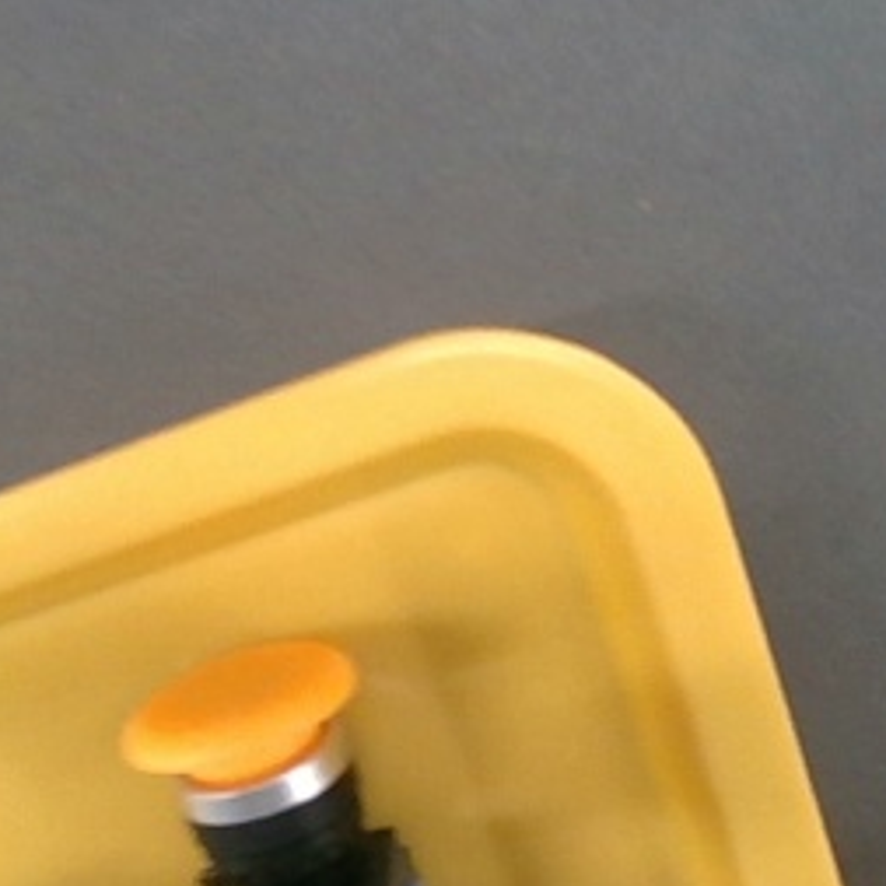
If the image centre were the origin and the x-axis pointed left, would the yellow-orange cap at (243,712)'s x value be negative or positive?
Positive.

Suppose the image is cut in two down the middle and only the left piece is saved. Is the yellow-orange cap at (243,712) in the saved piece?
Yes.

